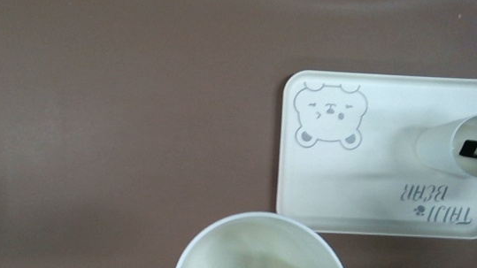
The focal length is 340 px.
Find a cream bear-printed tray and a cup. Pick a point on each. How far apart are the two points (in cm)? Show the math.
Cream bear-printed tray: at (354, 177), depth ≈ 48.1 cm
Cup: at (446, 147), depth ≈ 40.4 cm
Gap in the image plane ≈ 8.3 cm
Depth gap = 48.1 − 40.4 = 7.7 cm
Straight-line distance = √(gap in the image plane² + depth gap²) = √(8.3² + 7.7²) = 11.3 cm
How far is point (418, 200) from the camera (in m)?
0.484
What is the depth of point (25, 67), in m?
0.475
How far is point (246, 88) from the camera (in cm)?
47.7
